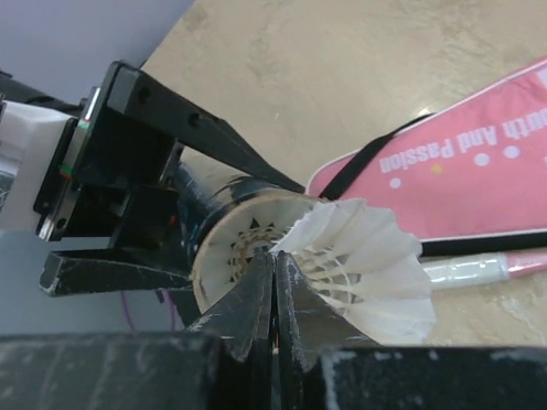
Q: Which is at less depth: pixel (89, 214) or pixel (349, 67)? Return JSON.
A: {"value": "pixel (89, 214)"}
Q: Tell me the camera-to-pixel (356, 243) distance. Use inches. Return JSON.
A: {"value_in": 7}
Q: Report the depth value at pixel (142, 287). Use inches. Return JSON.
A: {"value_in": 9}
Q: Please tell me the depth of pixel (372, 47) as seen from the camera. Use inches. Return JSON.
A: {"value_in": 19}
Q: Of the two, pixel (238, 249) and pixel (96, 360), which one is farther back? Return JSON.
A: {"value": "pixel (238, 249)"}
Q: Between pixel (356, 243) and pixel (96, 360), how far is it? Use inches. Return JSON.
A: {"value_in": 6}
